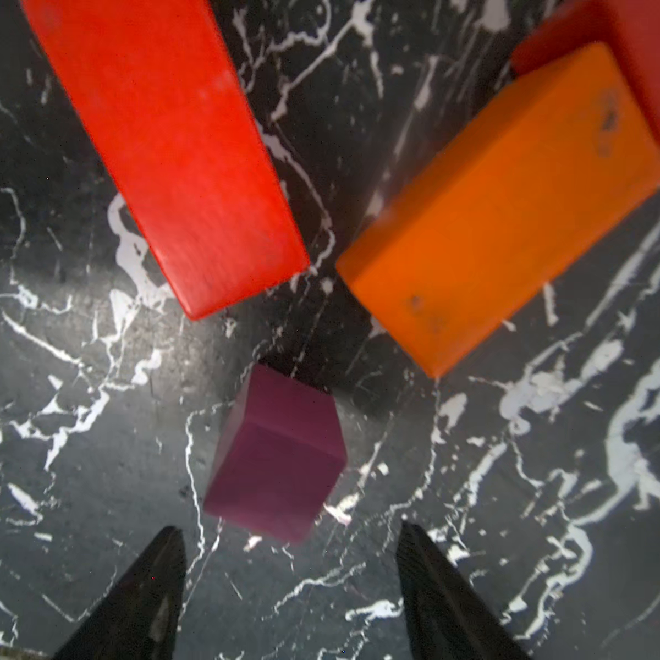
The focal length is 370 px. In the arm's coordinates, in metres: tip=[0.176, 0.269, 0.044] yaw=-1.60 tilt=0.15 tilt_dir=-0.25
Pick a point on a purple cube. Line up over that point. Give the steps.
Purple cube: at (278, 457)
Spot straight below the gripper: (314, 534)
Offset right in the image: about -0.010 m
Offset up in the image: about 0.023 m
Image right, in the arm's axes = (cos(yaw), sin(yaw)) = (cos(-1.60), sin(-1.60)) = (-0.029, -1.000)
Image up, in the arm's axes = (-sin(yaw), cos(yaw)) = (1.000, -0.029)
Move = offset right * image right + offset up * image up = -0.010 * (-0.029, -1.000) + 0.023 * (1.000, -0.029) = (0.023, 0.009) m
Goal = tip + move = (0.176, 0.269) + (0.023, 0.009) = (0.199, 0.278) m
Distance to move = sqrt(0.023^2 + 0.009^2) = 0.025 m
Lined up before moving (within 0.02 m)? 0.025 >= 0.02, so no
